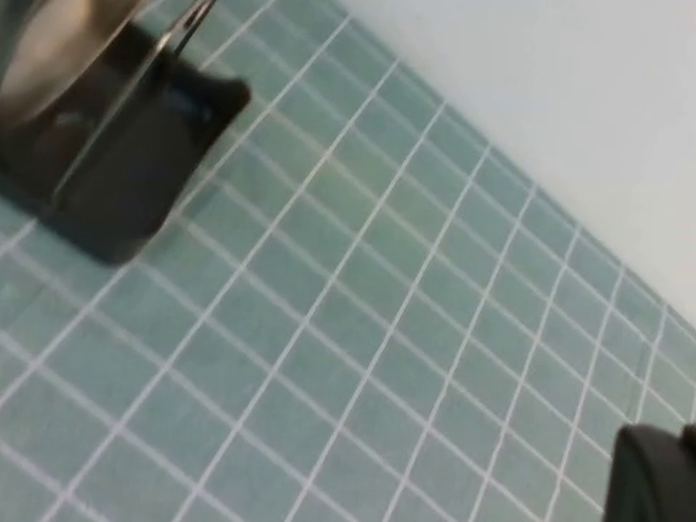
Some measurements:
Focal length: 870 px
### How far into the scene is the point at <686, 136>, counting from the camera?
620 mm

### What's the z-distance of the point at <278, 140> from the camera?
551 mm

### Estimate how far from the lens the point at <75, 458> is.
388 mm

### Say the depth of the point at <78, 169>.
458 mm

